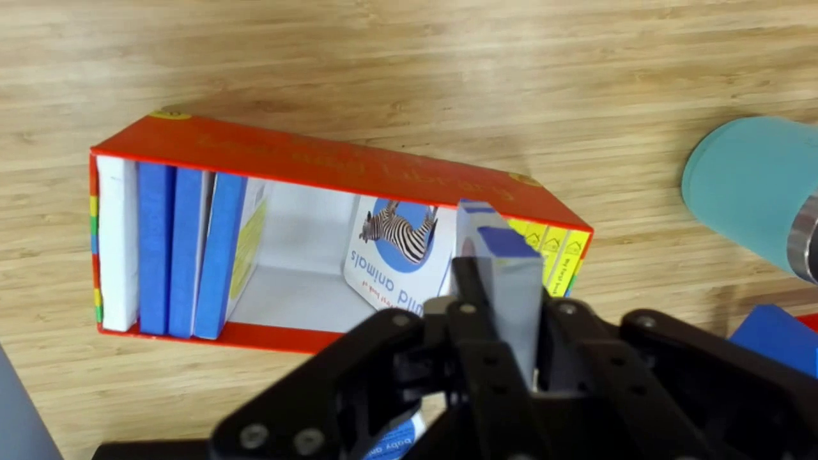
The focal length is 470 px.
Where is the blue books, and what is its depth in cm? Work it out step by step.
Location: (156, 255)
Edge pixels: (139, 248), (171, 250)
Size in pixels = √((171 - 139)² + (250 - 248)²) = 32 px
Real size ≈ 1.6 cm
Distance from the camera = focal length · real size / size in pixels = 470 · 1.6 / 32 = 23.5 cm
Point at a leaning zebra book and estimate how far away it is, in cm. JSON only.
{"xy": [399, 255], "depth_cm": 31.1}
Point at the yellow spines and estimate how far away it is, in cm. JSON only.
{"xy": [570, 256], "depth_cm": 27.3}
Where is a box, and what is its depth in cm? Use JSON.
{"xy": [332, 167], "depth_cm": 26.2}
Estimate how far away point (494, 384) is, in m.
0.09
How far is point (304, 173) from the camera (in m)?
0.24
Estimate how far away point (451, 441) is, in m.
0.08
